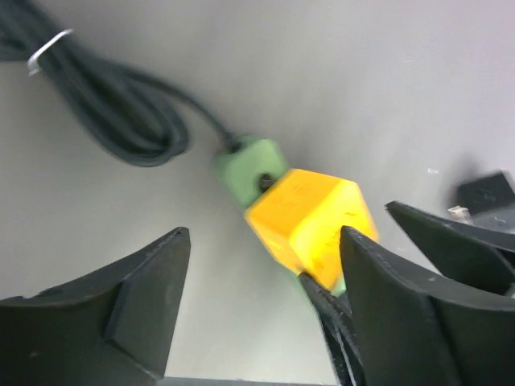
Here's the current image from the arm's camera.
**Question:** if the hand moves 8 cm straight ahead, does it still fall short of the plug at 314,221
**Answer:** no

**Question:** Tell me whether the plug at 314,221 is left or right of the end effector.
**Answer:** right

